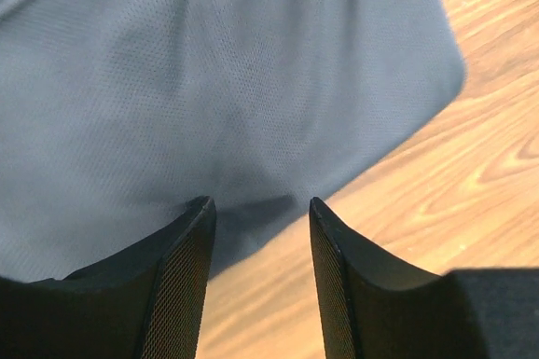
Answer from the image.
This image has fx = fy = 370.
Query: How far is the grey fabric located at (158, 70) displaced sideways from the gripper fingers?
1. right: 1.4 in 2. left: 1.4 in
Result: 2
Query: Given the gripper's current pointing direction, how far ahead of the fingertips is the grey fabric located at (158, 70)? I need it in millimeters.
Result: 25 mm
